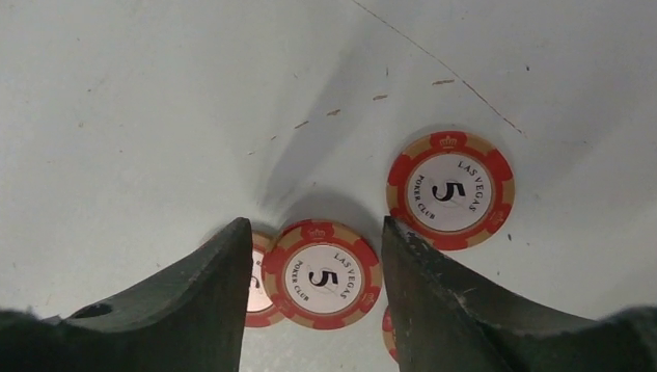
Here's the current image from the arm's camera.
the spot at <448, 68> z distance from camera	5.3 inches
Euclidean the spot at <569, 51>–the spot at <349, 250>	3.5 inches
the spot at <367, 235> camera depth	6.1 inches
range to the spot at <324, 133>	5.7 inches
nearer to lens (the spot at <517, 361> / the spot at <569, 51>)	The spot at <517, 361>
